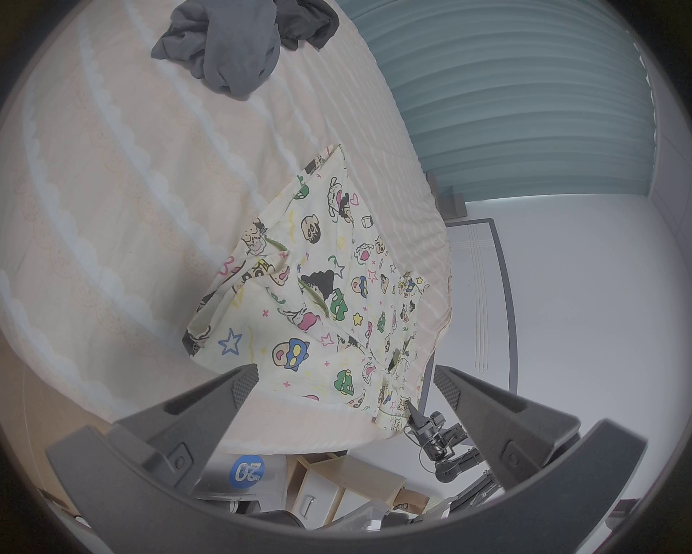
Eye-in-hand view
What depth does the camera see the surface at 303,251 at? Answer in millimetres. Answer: It's 219 mm away.
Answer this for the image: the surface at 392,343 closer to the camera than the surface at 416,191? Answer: yes
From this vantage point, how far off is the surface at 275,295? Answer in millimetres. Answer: Looks like 159 mm.
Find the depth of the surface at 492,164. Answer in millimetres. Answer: Close to 1124 mm.
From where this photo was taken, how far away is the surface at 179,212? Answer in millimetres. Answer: About 118 mm.
